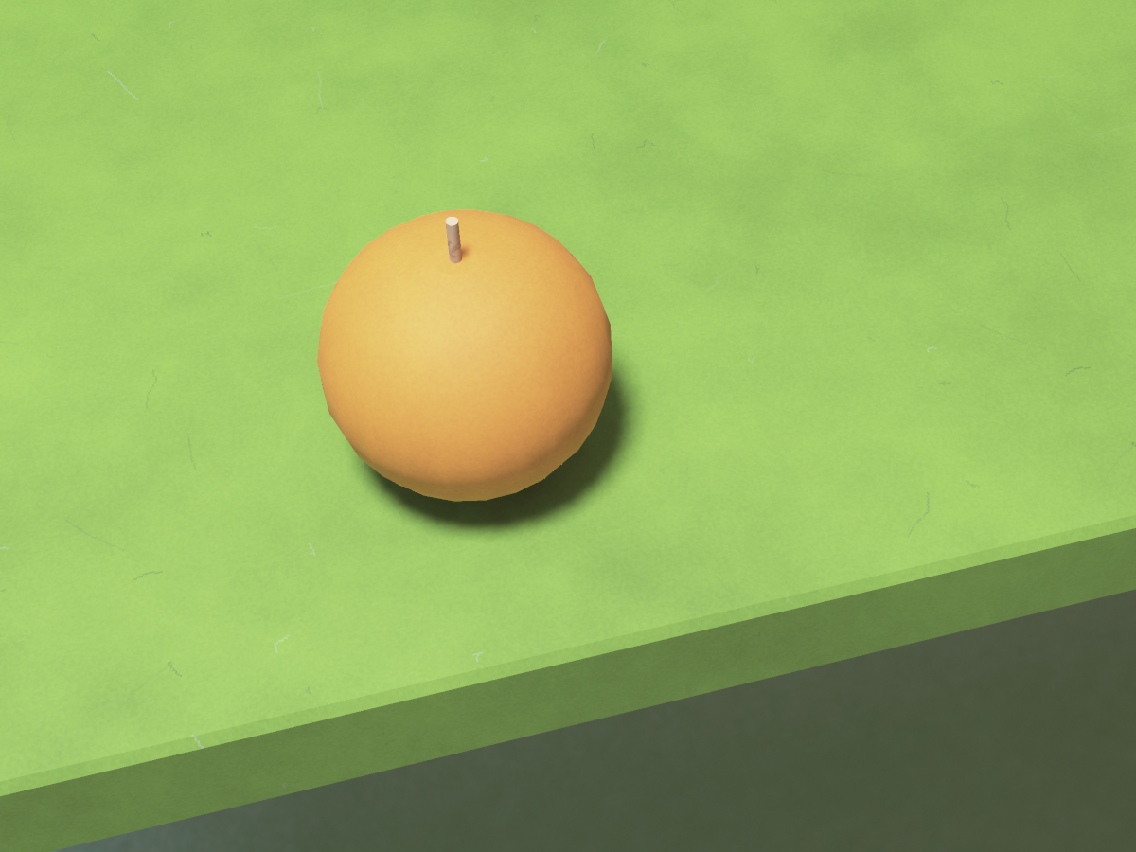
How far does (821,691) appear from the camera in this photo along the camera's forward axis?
3.406 ft

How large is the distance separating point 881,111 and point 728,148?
0.142 ft

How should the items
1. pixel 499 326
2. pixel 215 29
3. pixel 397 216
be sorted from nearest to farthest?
pixel 499 326, pixel 397 216, pixel 215 29

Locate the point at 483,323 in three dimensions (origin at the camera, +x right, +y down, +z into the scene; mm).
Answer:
(-16, -20, 317)

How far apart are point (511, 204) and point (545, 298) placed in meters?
0.098

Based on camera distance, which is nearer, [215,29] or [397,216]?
[397,216]

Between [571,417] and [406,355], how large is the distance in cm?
3.6

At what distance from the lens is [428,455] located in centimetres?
32.4

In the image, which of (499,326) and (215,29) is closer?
(499,326)

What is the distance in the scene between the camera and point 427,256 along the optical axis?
32.5 centimetres

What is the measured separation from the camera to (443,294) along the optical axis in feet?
1.046

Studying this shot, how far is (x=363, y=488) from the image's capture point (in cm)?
35.9

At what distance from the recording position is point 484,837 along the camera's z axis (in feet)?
3.219

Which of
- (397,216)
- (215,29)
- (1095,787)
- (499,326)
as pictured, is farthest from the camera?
(1095,787)

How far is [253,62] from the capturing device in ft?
1.487

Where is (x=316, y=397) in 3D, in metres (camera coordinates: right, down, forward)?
(-0.057, -0.007, 0.376)

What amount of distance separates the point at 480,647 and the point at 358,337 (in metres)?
0.067

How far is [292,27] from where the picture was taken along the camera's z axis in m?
0.462

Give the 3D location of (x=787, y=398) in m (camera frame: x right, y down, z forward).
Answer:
(0.049, -0.006, 0.373)

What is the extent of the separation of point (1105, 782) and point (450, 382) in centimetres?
79.3

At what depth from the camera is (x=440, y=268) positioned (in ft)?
1.056

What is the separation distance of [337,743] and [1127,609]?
2.771 feet
